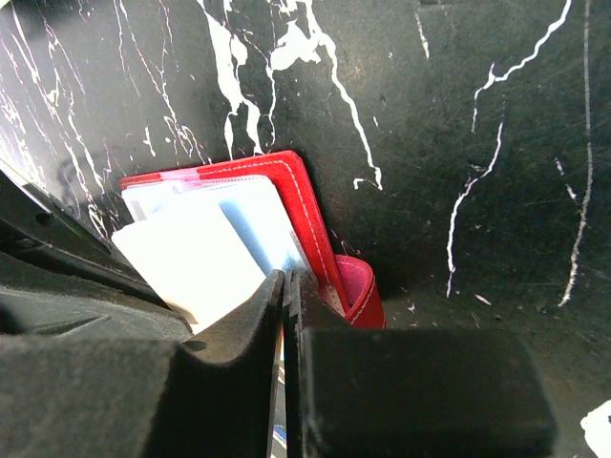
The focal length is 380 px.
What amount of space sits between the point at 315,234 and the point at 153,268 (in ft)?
0.25

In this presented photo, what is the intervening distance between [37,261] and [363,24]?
16.3 centimetres

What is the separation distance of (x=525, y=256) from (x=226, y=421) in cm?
7.8

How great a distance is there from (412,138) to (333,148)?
0.03 metres

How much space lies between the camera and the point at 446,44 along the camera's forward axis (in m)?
0.08

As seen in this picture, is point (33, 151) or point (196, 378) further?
point (33, 151)

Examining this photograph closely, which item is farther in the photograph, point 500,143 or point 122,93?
point 122,93

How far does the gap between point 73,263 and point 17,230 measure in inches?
1.01

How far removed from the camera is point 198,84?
0.469ft

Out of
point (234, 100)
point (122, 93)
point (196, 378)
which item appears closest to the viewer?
point (196, 378)

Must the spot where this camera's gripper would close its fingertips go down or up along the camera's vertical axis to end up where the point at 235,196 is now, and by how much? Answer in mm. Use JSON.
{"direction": "up", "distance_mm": 31}

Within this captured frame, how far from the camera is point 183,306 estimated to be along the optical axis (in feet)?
0.56

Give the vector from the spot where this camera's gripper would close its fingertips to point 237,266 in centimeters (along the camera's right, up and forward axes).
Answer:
(-2.1, 0.2, 1.2)

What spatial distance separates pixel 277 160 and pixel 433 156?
5.3 centimetres

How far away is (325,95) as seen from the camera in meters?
0.11

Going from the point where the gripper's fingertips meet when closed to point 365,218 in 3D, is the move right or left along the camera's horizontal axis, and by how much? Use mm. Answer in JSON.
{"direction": "right", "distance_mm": 27}

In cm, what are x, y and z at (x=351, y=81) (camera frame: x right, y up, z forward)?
(1.2, 4.0, 10.0)

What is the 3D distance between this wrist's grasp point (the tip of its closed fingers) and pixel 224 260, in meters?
0.03

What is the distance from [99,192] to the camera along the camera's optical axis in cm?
28.3

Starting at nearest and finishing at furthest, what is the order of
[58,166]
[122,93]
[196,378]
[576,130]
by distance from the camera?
[196,378] < [576,130] < [122,93] < [58,166]

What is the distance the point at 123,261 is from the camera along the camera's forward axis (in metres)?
0.18

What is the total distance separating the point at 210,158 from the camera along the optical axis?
16.2 cm

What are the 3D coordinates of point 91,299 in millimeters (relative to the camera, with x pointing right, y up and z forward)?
(-90, -28, 156)

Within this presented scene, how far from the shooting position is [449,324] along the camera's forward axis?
0.389 ft

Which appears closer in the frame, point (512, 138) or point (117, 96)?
point (512, 138)

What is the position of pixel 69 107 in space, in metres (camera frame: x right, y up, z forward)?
(-0.153, 0.081, 0.240)

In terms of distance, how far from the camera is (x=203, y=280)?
16.4cm
